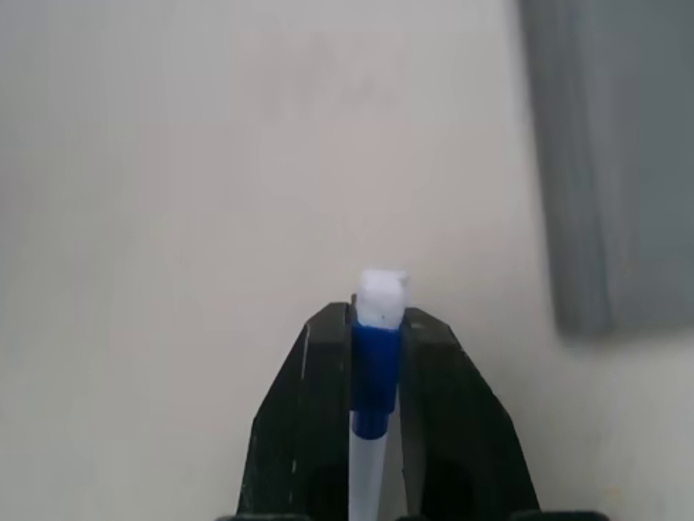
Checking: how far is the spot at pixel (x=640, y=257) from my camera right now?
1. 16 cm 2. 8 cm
1.
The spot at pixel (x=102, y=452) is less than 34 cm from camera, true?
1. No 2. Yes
2.
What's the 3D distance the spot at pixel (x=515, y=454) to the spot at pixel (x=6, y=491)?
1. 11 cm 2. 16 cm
2.
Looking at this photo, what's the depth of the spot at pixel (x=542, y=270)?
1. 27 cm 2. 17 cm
2.
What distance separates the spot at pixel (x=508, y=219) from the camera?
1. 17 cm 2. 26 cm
1.
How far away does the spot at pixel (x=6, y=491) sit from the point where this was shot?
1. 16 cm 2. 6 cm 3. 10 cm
1.
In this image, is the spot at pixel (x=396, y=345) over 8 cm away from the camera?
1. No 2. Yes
2.
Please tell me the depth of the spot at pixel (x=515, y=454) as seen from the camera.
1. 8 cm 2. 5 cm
1.
